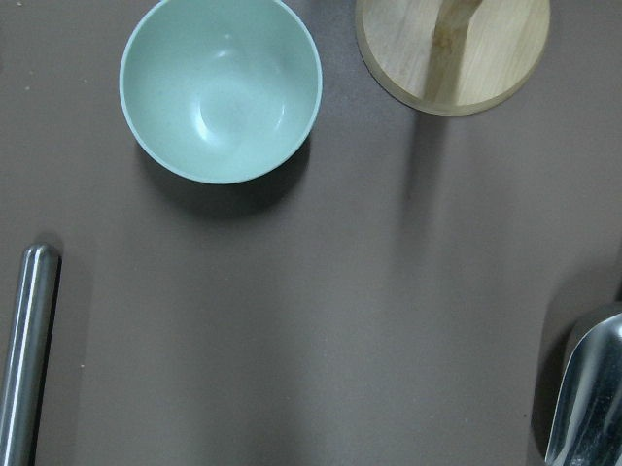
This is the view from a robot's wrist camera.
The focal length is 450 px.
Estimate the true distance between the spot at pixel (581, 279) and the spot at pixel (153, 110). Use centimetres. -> 35 centimetres
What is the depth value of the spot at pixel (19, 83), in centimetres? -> 35 centimetres
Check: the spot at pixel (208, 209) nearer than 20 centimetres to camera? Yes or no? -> no
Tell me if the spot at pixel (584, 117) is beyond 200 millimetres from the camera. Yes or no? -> yes
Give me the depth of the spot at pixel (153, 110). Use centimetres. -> 32 centimetres
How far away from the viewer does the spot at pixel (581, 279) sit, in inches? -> 14 inches
